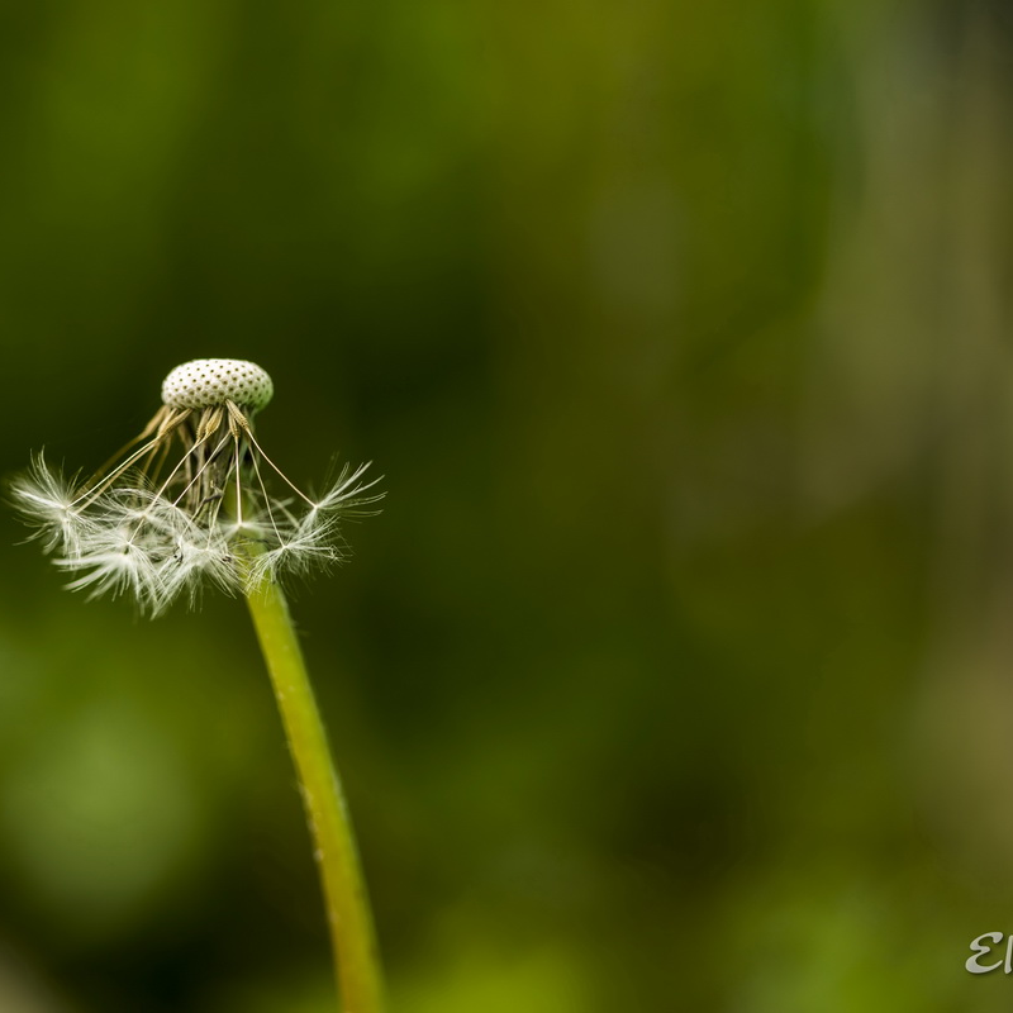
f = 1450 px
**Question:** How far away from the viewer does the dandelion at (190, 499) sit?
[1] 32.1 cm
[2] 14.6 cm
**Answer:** 2

